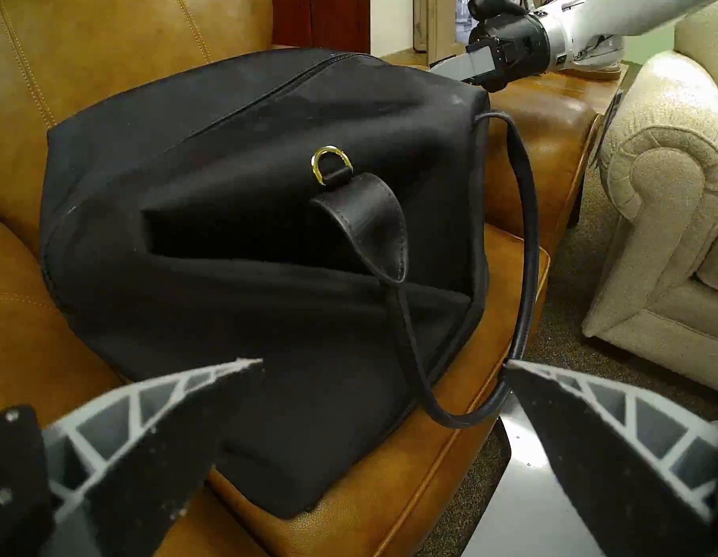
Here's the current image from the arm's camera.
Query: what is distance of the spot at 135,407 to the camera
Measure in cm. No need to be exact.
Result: 8 centimeters.
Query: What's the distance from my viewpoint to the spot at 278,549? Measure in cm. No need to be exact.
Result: 30 centimeters.
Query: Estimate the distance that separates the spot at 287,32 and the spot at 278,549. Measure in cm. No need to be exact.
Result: 176 centimeters.
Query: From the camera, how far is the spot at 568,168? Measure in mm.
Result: 533 millimeters.
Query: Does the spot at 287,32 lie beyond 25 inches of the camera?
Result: Yes.
